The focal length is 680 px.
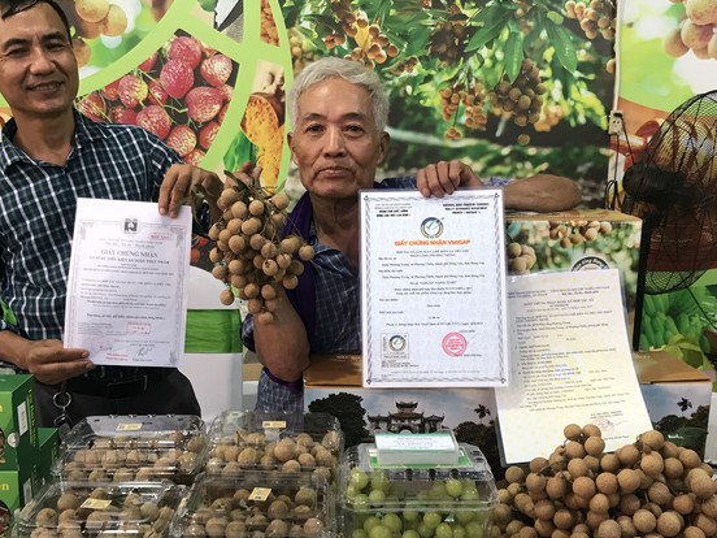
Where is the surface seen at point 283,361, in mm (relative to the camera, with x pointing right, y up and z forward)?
(-170, -212, 1541)

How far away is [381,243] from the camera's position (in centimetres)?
146

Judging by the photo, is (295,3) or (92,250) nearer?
(92,250)

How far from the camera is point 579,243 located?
4.94 feet

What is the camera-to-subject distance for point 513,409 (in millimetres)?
1394

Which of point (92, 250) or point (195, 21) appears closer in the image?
point (92, 250)

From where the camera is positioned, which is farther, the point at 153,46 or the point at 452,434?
the point at 153,46

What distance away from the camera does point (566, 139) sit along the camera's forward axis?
385 cm

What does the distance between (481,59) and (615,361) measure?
2701 millimetres

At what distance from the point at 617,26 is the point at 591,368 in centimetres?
294

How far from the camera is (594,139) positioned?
386 cm

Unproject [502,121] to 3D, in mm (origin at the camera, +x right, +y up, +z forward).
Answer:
(793, 813, 3833)

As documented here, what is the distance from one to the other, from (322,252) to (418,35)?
7.85 ft

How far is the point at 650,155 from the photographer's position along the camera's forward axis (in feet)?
10.4

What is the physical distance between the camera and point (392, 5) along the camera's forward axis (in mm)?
3710

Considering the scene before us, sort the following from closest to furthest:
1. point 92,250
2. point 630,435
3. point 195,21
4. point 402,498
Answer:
point 402,498 → point 630,435 → point 92,250 → point 195,21

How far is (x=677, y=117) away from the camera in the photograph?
312cm

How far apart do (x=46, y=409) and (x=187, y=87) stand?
86.8 inches

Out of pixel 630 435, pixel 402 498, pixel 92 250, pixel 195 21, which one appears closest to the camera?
pixel 402 498

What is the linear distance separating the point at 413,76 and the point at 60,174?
7.29 feet

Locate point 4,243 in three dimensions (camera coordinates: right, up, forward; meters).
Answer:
(-1.05, 0.07, 2.00)

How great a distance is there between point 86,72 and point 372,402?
306 cm

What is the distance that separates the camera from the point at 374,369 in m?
1.41
